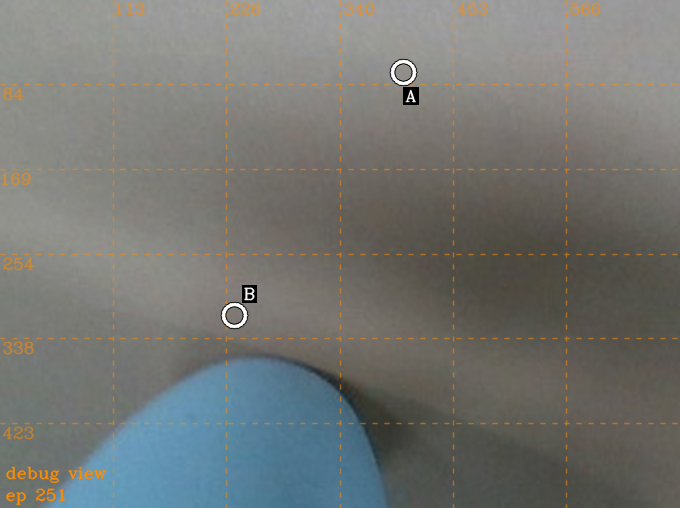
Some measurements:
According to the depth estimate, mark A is 0.215 metres from the camera.
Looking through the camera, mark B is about 0.236 metres away.
